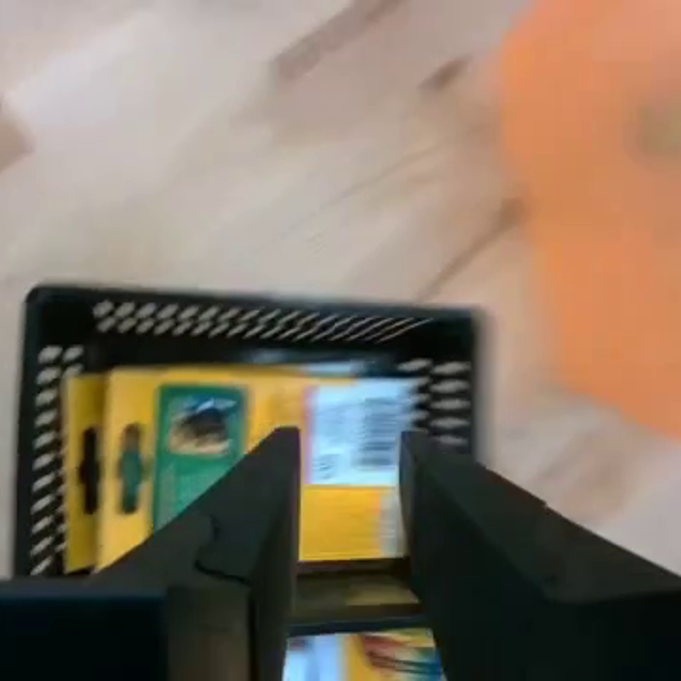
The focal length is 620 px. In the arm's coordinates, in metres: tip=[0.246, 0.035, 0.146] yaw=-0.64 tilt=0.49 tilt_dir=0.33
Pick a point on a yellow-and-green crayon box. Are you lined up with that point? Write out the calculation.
Yellow-and-green crayon box: at (195, 436)
Spot straight below the gripper: (232, 415)
Offset right in the image ≈ -0.013 m
Offset up in the image ≈ -0.007 m
Image right, in the arm's axes = (cos(yaw), sin(yaw)) = (cos(-0.64), sin(-0.64)) = (0.802, -0.597)
Image up, in the arm's axes = (-sin(yaw), cos(yaw)) = (0.597, 0.802)
Move = offset right × image right + offset up × image up = -0.013 × (0.802, -0.597) + (-0.007) × (0.597, 0.802) = (-0.015, 0.002) m
Goal = tip + move = (0.246, 0.035) + (-0.015, 0.002) = (0.231, 0.037) m
Distance to move = √((-0.015)² + 0.002²) = 0.015 m
Lined up (within 0.02 m)? 0.015 < 0.02, so yes
